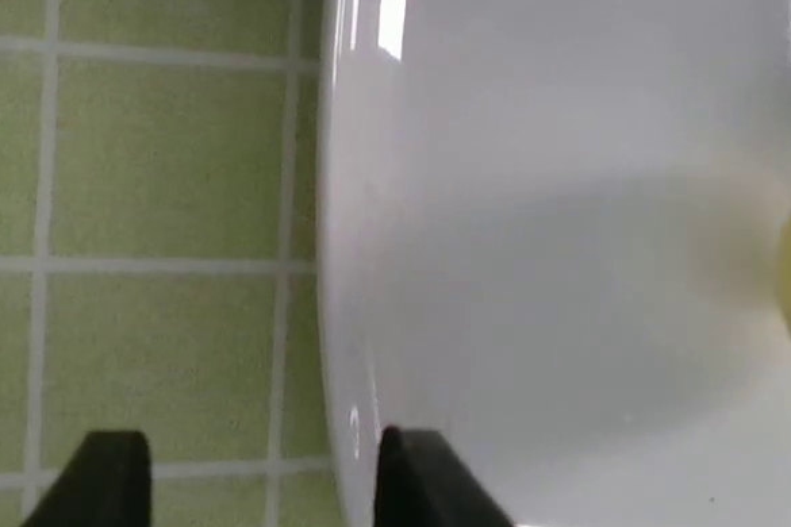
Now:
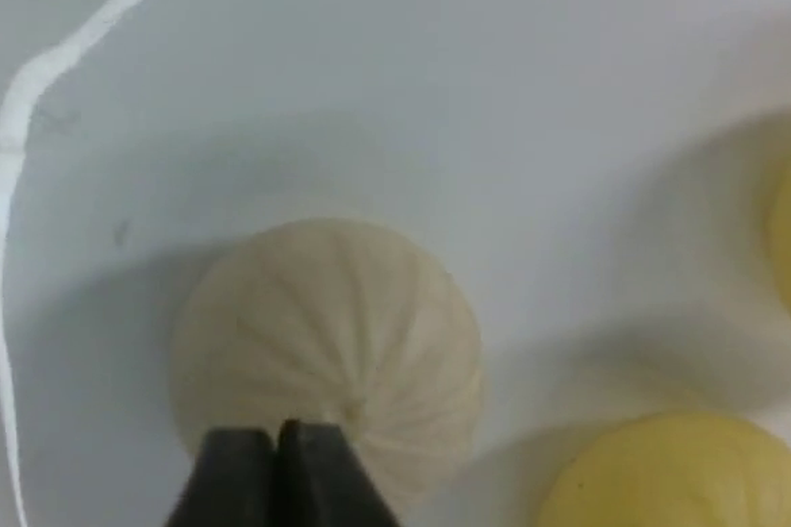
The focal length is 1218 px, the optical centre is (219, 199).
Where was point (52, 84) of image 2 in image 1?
out of view
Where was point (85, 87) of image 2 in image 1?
out of view
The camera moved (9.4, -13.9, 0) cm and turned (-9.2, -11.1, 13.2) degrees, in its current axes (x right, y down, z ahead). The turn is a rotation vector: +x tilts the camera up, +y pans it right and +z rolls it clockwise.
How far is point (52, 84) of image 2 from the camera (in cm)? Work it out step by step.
In image 1: out of view, so can't triangulate
Estimated depth ≈ 20.2 cm
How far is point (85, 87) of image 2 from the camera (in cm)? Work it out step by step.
In image 1: out of view, so can't triangulate
Estimated depth ≈ 20.4 cm
